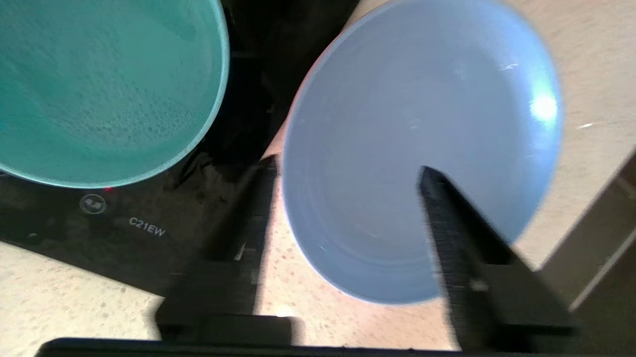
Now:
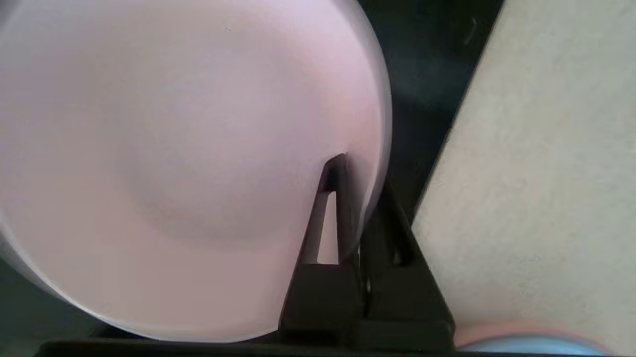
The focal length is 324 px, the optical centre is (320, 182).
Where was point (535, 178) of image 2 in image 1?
out of view
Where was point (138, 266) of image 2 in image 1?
out of view
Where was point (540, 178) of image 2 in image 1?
out of view
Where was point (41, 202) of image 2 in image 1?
out of view
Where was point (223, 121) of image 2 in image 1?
out of view
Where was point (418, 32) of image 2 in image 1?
out of view
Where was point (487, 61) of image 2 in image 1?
out of view
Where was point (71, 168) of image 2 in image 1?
out of view
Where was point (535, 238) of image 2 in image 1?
out of view
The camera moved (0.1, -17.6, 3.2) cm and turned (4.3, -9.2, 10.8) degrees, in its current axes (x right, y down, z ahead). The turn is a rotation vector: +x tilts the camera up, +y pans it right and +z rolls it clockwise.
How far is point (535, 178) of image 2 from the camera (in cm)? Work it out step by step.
In image 1: out of view, so can't triangulate
Estimated depth ≈ 17.3 cm
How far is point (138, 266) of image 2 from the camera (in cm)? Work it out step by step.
In image 1: out of view, so can't triangulate
Estimated depth ≈ 15.4 cm
